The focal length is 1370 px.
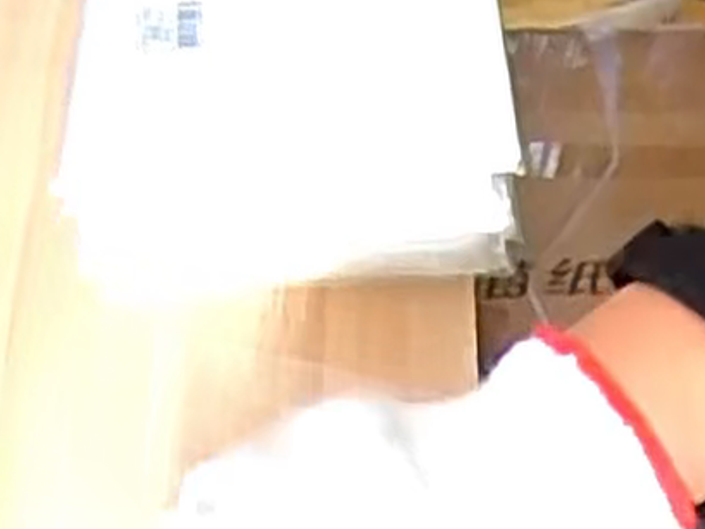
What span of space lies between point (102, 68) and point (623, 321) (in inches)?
8.38

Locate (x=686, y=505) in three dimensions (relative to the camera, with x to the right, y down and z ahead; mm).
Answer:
(81, 58, 328)

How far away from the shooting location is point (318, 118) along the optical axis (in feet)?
1.50

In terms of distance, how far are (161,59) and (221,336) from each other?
0.315ft

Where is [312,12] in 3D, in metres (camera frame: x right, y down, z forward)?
(-0.013, -0.084, 0.458)

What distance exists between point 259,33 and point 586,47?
67.4cm

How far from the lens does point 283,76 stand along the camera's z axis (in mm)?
457

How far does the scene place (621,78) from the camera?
1104 mm

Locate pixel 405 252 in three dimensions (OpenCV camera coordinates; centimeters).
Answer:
(1.8, -0.4, 46.6)

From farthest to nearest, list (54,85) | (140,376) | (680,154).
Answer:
(680,154) → (54,85) → (140,376)

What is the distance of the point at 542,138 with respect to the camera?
1170 mm

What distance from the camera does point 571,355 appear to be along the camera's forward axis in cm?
33.6

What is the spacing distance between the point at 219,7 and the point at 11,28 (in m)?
0.15

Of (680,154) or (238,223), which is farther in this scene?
(680,154)

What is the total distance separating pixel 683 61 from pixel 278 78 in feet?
2.30

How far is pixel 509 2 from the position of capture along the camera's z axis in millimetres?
1327

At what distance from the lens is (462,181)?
447 mm

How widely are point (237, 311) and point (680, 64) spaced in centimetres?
70.5

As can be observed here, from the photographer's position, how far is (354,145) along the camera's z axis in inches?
17.94

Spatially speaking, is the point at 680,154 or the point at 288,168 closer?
the point at 288,168

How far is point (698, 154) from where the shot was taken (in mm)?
1199

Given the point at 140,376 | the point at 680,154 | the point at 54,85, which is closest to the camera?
the point at 140,376
